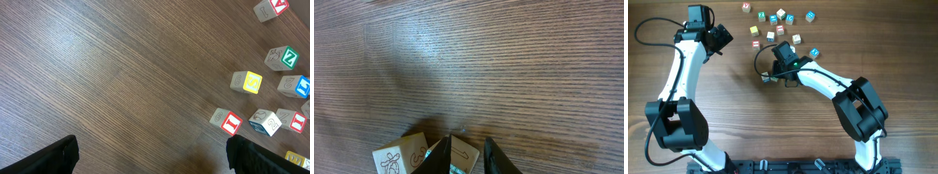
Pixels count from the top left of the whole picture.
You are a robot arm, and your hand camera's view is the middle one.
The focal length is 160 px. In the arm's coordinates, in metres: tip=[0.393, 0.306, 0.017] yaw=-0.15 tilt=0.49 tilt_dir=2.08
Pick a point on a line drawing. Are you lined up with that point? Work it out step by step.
Line drawing: at (391, 163)
Going straight down, the gripper lands at: (478, 130)
Error right in the image: about -0.056 m
Error up in the image: about -0.022 m
Image right, in the arm's axes = (cos(yaw), sin(yaw)) = (cos(-0.15), sin(-0.15)) = (0.989, -0.149)
Image up, in the arm's axes = (-sin(yaw), cos(yaw)) = (0.149, 0.989)
Move = error right * image right + error up * image up = -0.056 * (0.989, -0.149) + (-0.022) * (0.149, 0.989) = (-0.059, -0.013) m
New position = tip + move = (0.393, 0.306) + (-0.059, -0.013) = (0.334, 0.293) m
Length of the move = sqrt((-0.059)^2 + (-0.013)^2) = 0.060 m
Lined up (within 0.02 m)? 0.060 >= 0.02, so no
